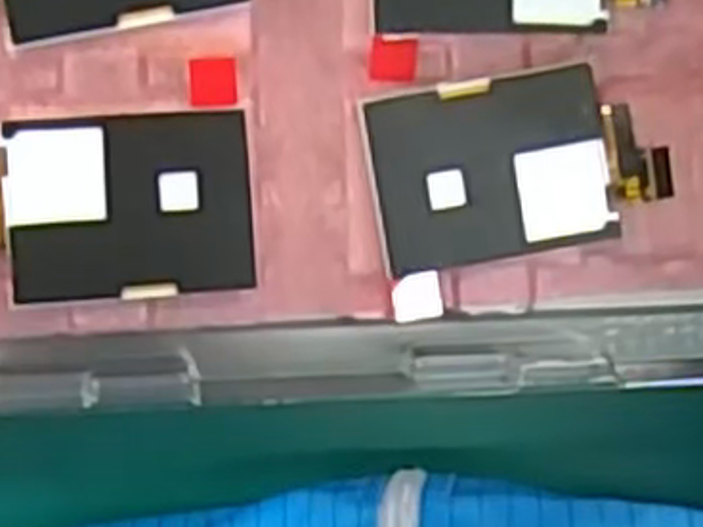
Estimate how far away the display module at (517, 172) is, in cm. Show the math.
Opposite edges: (376, 206), (669, 152)
Actual size ≈ 5.8 cm
Apparent size = sqrt((669 - 376)^2 + (206 - 152)^2) = 298 px
Focal length ≈ 1310 px
Distance from the camera = focal length * actual size / apparent size = 1310 * 5.8 / 298 = 25.5 cm
